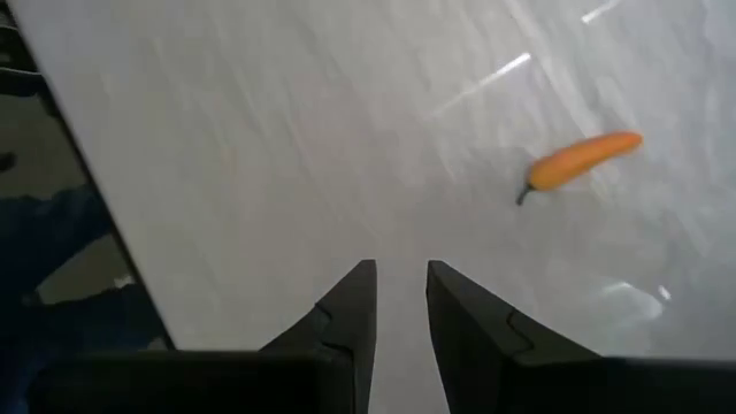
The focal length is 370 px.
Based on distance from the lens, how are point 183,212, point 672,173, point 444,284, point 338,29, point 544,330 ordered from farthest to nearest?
1. point 183,212
2. point 338,29
3. point 672,173
4. point 444,284
5. point 544,330

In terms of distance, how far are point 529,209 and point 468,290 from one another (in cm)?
12.8

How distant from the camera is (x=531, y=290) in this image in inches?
7.78

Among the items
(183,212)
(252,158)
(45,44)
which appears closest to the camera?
(252,158)

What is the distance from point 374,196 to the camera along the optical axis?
22.0 centimetres

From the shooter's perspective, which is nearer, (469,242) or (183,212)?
(469,242)

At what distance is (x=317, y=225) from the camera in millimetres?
233

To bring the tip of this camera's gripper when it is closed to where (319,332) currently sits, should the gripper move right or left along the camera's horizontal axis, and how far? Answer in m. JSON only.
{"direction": "left", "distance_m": 0.019}

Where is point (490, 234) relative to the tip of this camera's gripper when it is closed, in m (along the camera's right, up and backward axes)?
(0.055, 0.005, -0.093)

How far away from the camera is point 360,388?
6.8 cm

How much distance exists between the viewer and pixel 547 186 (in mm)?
185

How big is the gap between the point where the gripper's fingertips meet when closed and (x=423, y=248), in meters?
0.11

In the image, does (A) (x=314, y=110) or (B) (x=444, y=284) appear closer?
(B) (x=444, y=284)

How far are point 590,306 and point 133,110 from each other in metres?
0.32

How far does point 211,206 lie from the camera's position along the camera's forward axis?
0.26 m

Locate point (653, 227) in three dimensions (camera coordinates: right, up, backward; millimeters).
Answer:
(137, -9, -178)

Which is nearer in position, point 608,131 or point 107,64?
point 608,131

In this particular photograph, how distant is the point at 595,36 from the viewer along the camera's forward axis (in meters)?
0.18

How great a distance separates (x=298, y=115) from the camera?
23.0 centimetres

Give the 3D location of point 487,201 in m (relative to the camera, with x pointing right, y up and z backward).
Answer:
(0.064, 0.004, -0.201)

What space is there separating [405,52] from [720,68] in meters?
0.14

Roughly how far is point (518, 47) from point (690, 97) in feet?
0.26

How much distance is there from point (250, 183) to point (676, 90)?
236mm

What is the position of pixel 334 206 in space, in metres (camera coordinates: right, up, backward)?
(-0.021, 0.001, -0.229)

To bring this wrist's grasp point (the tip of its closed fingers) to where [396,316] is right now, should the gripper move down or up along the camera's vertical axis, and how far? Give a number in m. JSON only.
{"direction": "down", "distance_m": 0.046}

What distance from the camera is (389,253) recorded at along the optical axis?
22.0 cm

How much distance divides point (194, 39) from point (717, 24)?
28.5 centimetres
